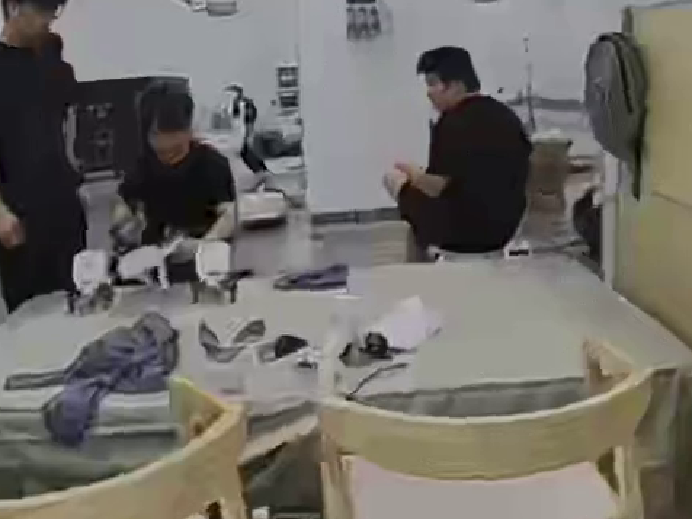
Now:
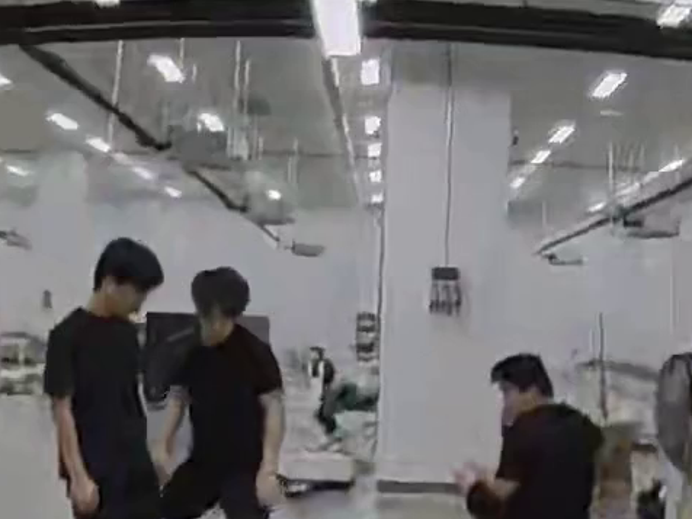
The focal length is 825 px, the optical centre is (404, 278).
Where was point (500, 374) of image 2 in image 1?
[424, 67]
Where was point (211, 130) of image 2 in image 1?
out of view
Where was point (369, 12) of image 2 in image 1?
out of view
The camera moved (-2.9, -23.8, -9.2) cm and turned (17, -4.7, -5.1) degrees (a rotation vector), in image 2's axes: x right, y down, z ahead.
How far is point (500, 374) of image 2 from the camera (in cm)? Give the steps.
In image 1: (424, 67)
Lens distortion: small
With the camera's turn undone = (424, 67) rotated by (-17, 4.7, 5.1) degrees = (498, 321)
Disparity in y = 321 − 374 = -53 px
Pixels from centre = 321 − 278 = 43 px
Depth = (focal length × move down − pixels from centre × move ahead) ÷ disparity = (825 × (-23.8) − 43 × (-9.2)) ÷ (-53) = (-19635 − (-395.6)) ÷ (-53) = -19239.4 ÷ (-53) = 363.0 cm
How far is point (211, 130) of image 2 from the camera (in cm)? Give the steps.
In image 1: out of view, so can't triangulate
Estimated depth ≈ 843.2 cm
